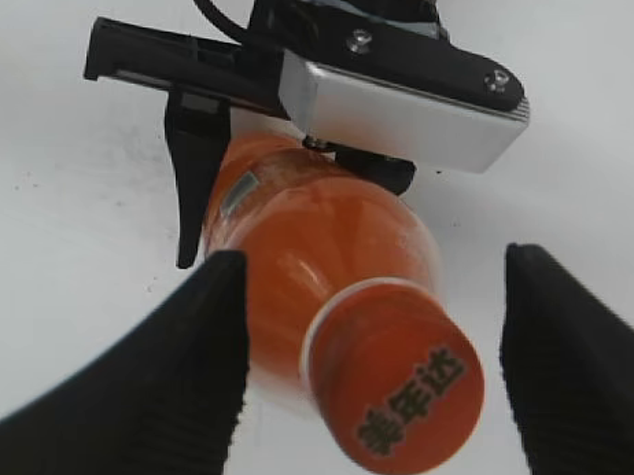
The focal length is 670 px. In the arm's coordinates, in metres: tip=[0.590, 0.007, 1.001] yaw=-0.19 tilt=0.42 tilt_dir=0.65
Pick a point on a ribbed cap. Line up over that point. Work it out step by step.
Ribbed cap: pixel (397, 380)
Going straight down, the gripper lands at: (380, 299)
Error right in the image ≈ -0.001 m
Error up in the image ≈ -0.010 m
Image right, in the arm's axes = (cos(yaw), sin(yaw)) = (cos(-0.19), sin(-0.19)) = (0.982, -0.189)
Image up, in the arm's axes = (-sin(yaw), cos(yaw)) = (0.189, 0.982)
Move = error right × image right + error up × image up = -0.001 × (0.982, -0.189) + (-0.010) × (0.189, 0.982) = (-0.003, -0.010) m
Target = tip + move = (0.590, 0.007) + (-0.003, -0.010) = (0.587, -0.003) m
Distance to move = √((-0.003)² + (-0.010)²) = 0.010 m
Lined up before the move (within 0.02 m)? 0.010 < 0.02, so yes
